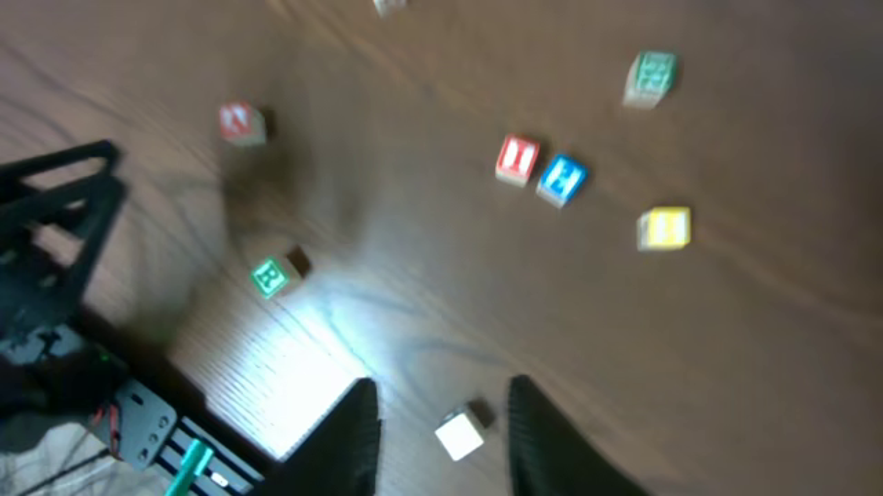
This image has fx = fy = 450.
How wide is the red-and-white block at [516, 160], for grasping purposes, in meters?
0.030 m
